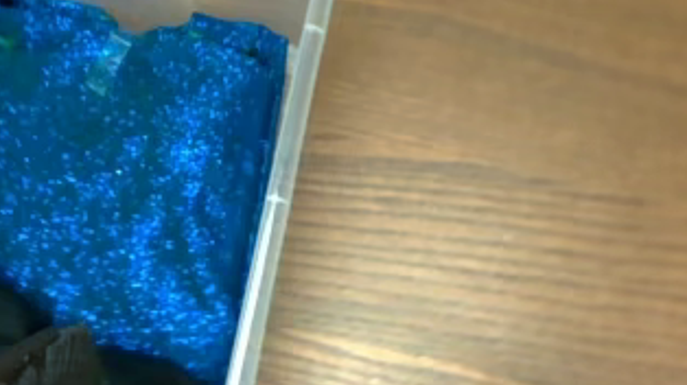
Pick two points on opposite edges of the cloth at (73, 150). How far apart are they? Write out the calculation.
Actual size ~ 15.8 cm
Opposite edges: (35, 302), (107, 16)
Apparent size = sqrt((107 - 35)**2 + (302 - 16)**2) = 295 px
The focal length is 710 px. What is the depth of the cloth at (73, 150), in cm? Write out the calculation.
Distance = focal length * actual size / apparent size = 710 * 15.8 / 295 = 38.0 cm
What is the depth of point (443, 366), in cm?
39.3
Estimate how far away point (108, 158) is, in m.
0.354
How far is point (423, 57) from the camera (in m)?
0.473
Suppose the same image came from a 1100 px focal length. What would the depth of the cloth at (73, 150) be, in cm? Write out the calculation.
Distance = focal length * actual size / apparent size = 1100 * 15.8 / 295 = 58.9 cm
